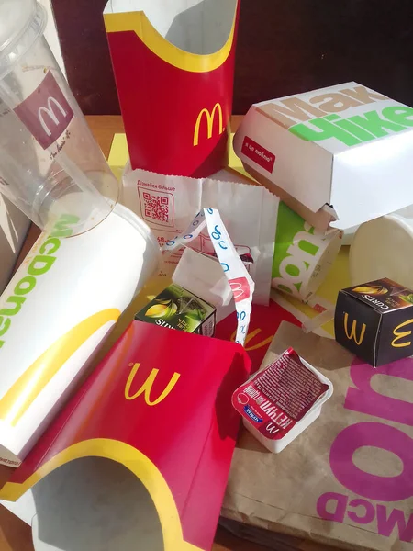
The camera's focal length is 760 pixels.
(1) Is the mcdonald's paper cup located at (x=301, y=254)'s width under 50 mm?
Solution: No.
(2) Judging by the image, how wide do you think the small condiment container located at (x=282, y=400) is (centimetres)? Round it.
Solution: 5 cm.
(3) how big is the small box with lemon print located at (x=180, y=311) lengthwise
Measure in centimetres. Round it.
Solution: 5 cm.
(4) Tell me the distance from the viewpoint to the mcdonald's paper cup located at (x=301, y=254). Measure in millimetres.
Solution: 633 mm.
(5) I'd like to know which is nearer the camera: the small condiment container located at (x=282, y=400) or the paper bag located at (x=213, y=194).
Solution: The small condiment container.
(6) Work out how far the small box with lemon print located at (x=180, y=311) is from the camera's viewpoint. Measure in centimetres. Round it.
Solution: 59 cm.
